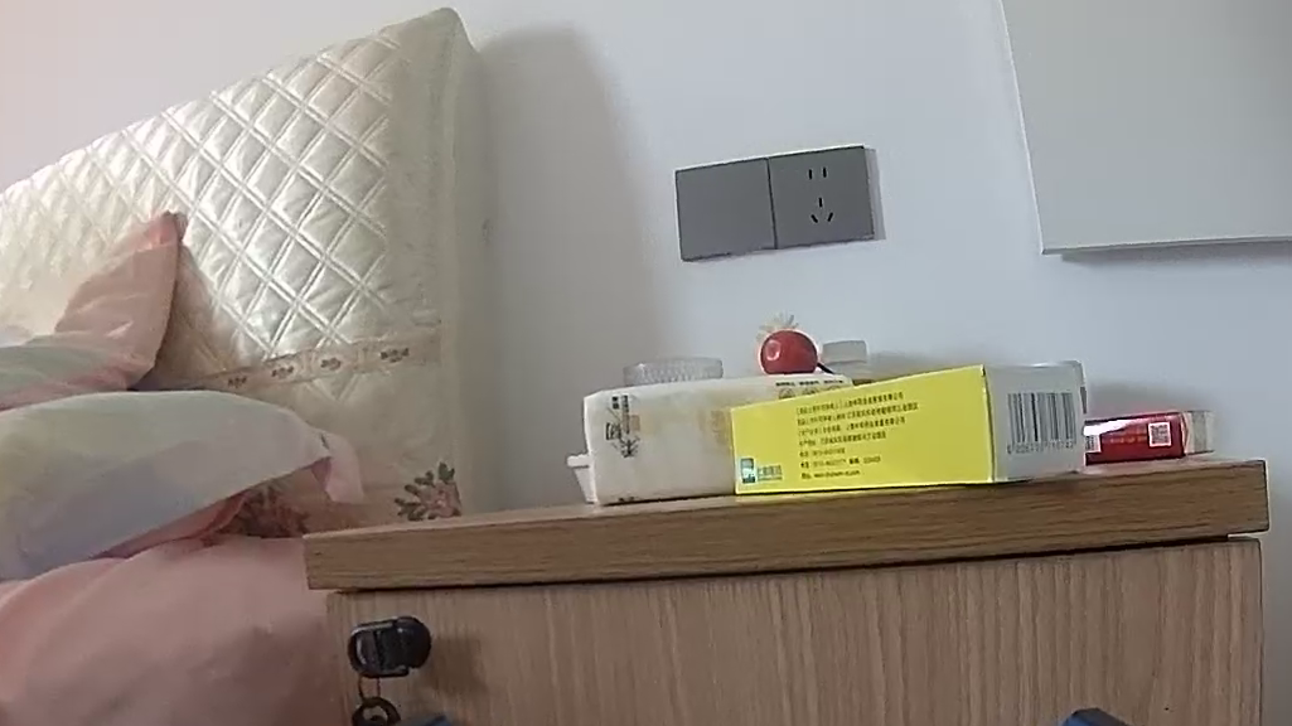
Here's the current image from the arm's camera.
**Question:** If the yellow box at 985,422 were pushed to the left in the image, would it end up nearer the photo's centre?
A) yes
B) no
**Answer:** A

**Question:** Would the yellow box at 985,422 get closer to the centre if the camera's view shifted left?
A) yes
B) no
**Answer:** B

